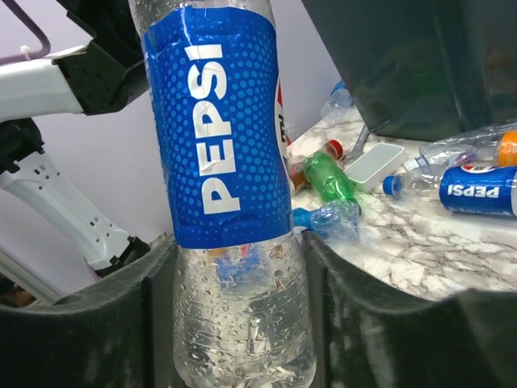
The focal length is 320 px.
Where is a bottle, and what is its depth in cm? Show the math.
Pixel: (241, 310)
Edge pixels: (169, 199), (288, 185)
Span in the image = √((288 - 169)² + (199 - 185)²) = 120 px
Actual span ≈ 4.5 cm
Depth = focal length · actual span / span in the image = 320 · 4.5 / 120 = 12.0 cm
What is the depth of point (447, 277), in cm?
35.0
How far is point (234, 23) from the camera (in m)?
0.104
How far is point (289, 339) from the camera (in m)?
0.112
